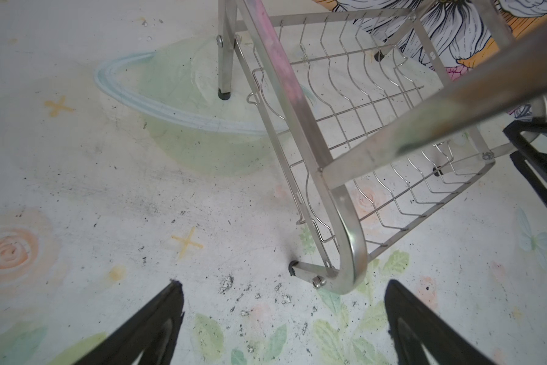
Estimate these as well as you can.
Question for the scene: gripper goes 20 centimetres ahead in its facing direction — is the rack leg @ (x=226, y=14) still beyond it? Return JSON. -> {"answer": false}
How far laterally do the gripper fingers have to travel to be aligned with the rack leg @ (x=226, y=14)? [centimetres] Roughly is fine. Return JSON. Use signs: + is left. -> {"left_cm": 5}
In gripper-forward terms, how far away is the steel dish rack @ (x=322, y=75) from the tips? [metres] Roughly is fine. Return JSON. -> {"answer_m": 0.31}
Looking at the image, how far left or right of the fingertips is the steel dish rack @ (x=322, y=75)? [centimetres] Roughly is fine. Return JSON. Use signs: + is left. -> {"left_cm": -7}
